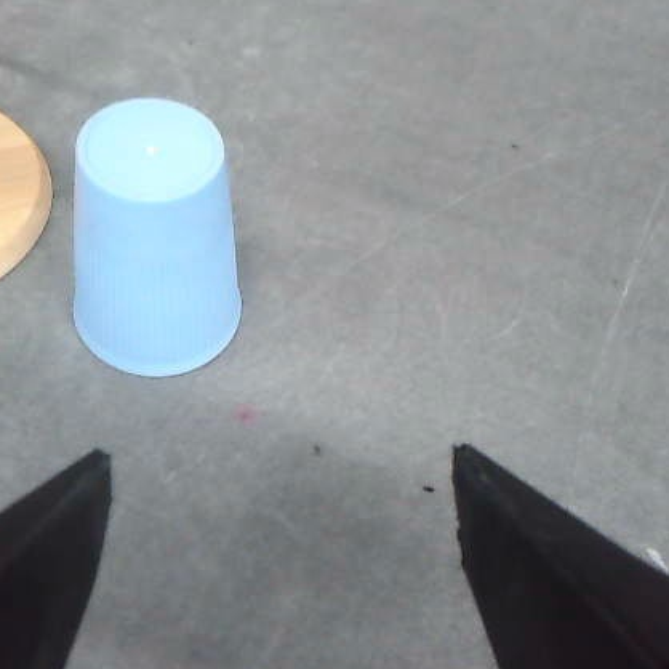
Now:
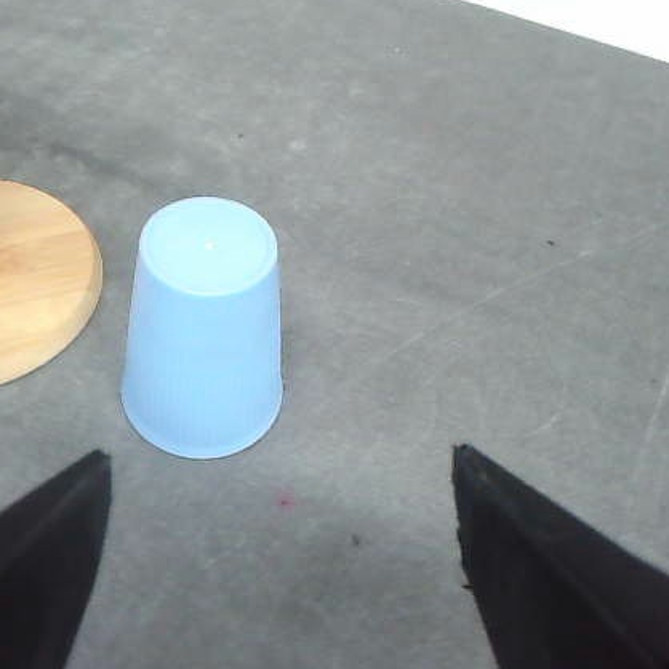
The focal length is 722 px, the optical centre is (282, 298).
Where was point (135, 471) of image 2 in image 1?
[91, 391]
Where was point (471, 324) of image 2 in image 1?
[433, 231]
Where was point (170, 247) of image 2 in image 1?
[108, 153]
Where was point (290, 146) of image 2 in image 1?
[244, 52]
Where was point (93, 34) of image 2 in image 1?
out of view
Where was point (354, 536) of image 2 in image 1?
[315, 446]
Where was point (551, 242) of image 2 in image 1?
[514, 145]
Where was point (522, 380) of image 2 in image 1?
[484, 285]
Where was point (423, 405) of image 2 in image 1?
[384, 314]
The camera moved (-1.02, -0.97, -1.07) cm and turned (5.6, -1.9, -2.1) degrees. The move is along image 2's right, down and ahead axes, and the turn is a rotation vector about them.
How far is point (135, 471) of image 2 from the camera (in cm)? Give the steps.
Same point in image 1: (91, 391)
Lens distortion: small
With the camera's turn undone = (91, 391) rotated by (-5.6, 1.9, 2.1) degrees = (109, 456)
Disparity in x = 109 - 135 = -26 px
Pixels from centre = 109 - 282 = -173 px
Depth = (focal length * move right - pixels from centre * move ahead) / disparity = (722 * (-1.02) - (-173) * (-1.07)) / (-26) = (-736.44 - 185.11) / (-26) = -921.55 / (-26) = 35.4 cm
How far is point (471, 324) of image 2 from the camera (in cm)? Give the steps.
Same point in image 1: (433, 231)
Lens distortion: small
With the camera's turn undone = (433, 231) rotated by (-5.6, 1.9, 2.1) degrees = (459, 308)
Disparity in y = 308 - 324 = -16 px
Pixels from centre = 308 - 298 = 10 px
Depth = (focal length * move down - pixels from centre * move ahead) / disparity = (722 * (-0.97) - 10 * (-1.07)) / (-16) = (-700.34 - (-10.7)) / (-16) = -689.64 / (-16) = 43.1 cm
